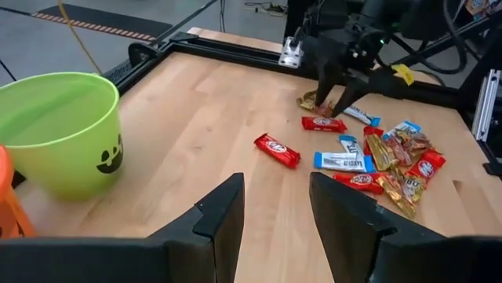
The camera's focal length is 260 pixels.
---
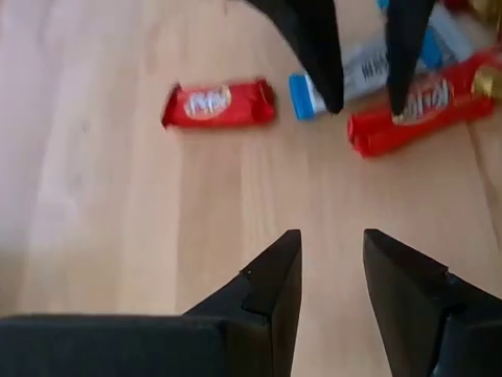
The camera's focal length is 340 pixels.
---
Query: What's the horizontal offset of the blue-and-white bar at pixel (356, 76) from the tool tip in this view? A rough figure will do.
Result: right: 2 cm
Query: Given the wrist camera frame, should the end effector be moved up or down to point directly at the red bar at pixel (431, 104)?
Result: up
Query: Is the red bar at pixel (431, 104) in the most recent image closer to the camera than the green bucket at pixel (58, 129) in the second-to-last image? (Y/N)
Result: Y
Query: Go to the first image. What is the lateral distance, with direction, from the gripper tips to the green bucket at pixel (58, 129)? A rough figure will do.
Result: left: 29 cm
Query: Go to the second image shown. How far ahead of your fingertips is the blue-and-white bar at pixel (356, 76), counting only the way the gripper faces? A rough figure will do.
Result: 12 cm
